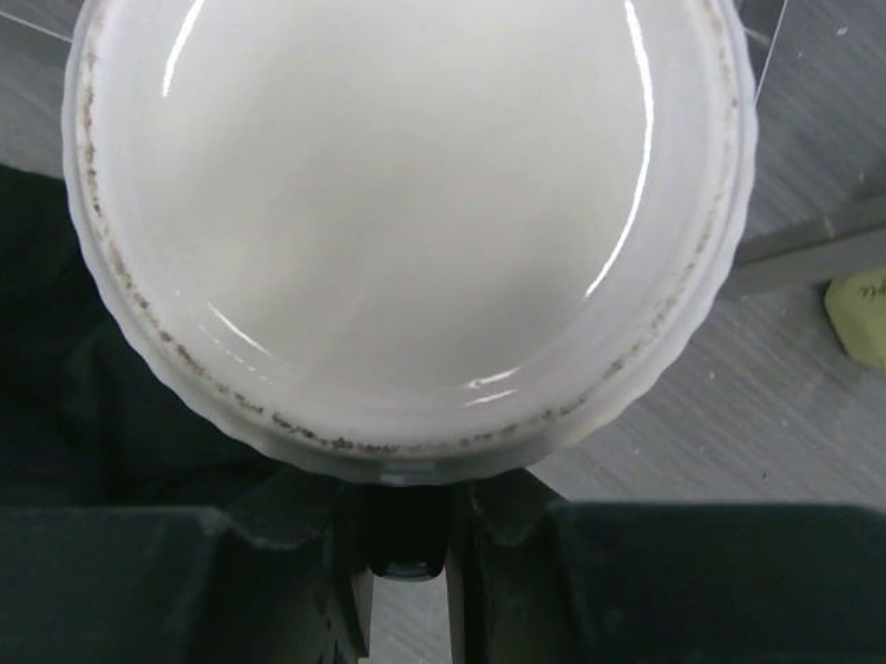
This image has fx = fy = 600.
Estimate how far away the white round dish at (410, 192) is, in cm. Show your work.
Real size ≈ 8.0 cm
Opposite edges: (80, 242), (737, 242)
Size in pixels = 737 - 80 = 657 px
Depth = focal length × real size / size in pixels = 600 × 8.0 / 657 = 7.3 cm
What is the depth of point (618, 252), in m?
0.075
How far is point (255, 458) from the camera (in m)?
0.212
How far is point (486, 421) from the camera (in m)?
0.075
